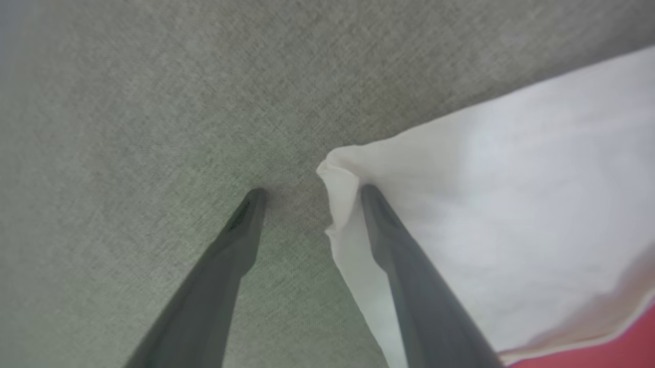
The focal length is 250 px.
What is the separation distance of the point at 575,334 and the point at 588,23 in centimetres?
12.1

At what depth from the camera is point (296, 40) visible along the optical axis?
7.3 cm

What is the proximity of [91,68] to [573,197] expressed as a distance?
172 millimetres

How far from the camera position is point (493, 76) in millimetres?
71

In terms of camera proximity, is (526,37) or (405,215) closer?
(526,37)

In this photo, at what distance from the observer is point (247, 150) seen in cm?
8.6

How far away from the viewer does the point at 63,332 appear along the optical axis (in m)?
0.14

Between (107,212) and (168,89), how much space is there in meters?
0.06

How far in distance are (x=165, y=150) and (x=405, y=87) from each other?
84 mm

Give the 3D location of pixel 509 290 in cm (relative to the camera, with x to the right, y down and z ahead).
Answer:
(7.1, 4.5, 9.5)

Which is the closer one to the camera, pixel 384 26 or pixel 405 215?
pixel 384 26

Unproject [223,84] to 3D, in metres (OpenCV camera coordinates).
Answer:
(-0.033, -0.030, 0.079)

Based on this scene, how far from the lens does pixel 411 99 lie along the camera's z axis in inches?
2.96

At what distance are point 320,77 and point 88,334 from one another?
18.8 cm

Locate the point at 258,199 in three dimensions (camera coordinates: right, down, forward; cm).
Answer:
(-2.4, 0.8, 8.7)

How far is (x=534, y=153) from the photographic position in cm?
7.7

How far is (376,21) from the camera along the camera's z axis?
0.227 ft

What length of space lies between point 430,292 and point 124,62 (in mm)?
118

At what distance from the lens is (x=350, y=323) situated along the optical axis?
10.9cm

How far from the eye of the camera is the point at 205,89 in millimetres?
81
